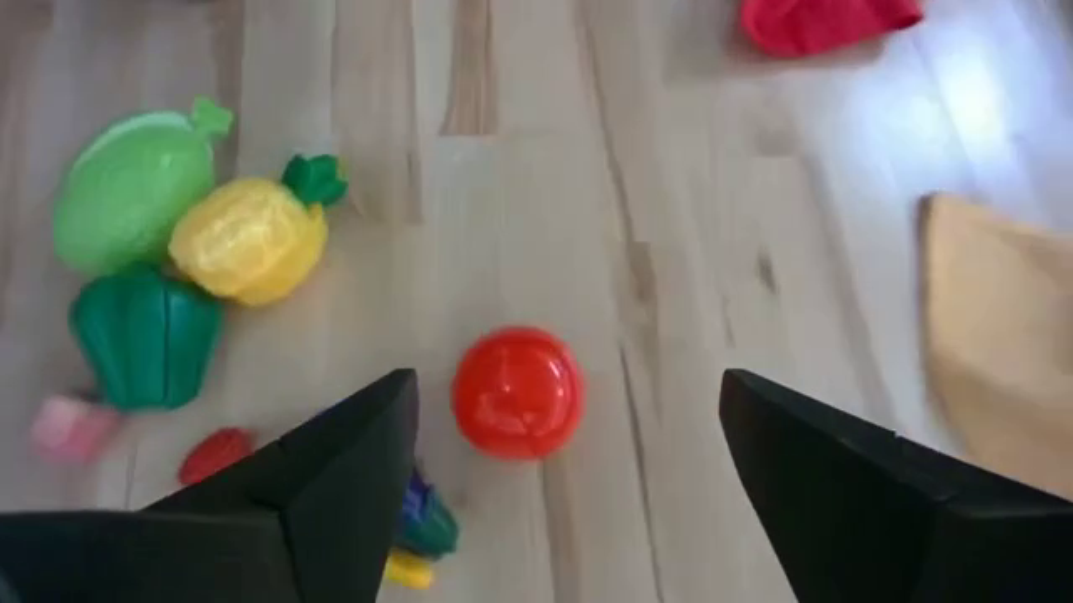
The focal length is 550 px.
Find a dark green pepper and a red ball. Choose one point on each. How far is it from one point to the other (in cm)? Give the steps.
Dark green pepper: pixel (145, 335), depth ≈ 19.5 cm
Red ball: pixel (515, 391), depth ≈ 20.8 cm
Difference in the image plane ≈ 13.5 cm
Depth difference = 20.8 − 19.5 = 1.3 cm
Straight-line distance = √(difference in the image plane² + depth difference²) = √(13.5² + 1.3²) = 13.6 cm
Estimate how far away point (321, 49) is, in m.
0.287
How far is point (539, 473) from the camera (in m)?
0.237
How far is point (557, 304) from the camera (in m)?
0.261
